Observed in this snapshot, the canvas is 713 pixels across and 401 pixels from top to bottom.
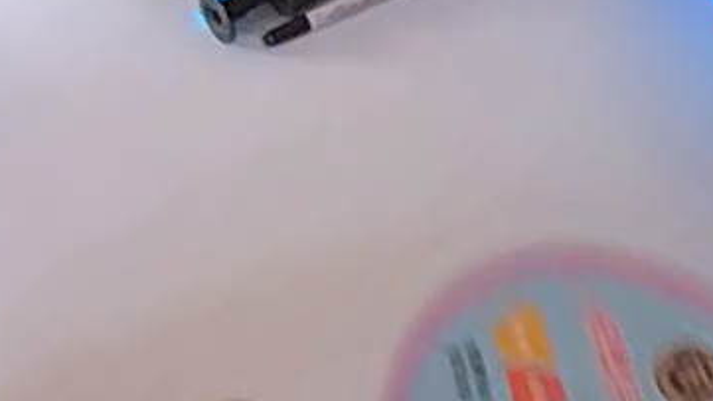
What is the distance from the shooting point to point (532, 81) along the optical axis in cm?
56.8

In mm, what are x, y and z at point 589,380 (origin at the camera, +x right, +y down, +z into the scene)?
(77, 60, 392)

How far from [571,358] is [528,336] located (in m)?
0.016

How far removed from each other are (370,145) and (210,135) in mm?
74

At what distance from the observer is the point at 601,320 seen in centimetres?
40.0

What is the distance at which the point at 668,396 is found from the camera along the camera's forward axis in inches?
15.39

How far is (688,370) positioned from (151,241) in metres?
0.235

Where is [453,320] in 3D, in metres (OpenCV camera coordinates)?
(0.033, 0.041, 0.400)

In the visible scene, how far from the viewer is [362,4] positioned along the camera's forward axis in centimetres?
57.2

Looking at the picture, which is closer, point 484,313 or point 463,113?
point 484,313

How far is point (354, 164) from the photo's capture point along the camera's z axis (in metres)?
0.532

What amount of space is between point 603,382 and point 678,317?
36mm

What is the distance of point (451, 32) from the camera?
575 mm

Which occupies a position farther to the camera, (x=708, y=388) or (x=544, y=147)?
(x=544, y=147)

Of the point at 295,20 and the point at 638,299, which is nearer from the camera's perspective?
the point at 638,299

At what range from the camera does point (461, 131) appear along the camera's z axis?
0.553 metres

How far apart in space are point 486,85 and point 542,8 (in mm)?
52

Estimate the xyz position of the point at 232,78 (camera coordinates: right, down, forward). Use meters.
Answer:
(-0.059, -0.058, 0.555)

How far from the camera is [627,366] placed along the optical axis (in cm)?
39.4

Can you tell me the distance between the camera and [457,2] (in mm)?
582

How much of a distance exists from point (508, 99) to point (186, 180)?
0.159m
